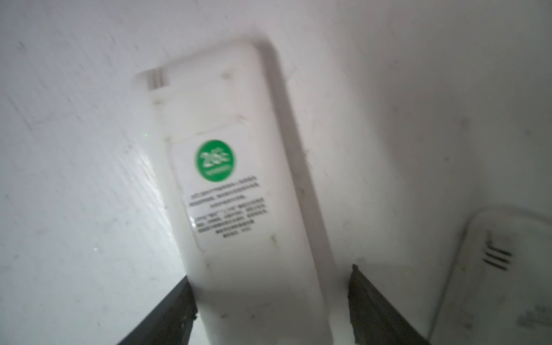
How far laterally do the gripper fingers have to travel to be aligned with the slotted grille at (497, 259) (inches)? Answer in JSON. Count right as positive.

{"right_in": 3.6}

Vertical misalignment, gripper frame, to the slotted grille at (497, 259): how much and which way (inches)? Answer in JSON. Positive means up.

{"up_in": 0.9}

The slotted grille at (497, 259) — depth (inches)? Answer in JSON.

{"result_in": 3.1}

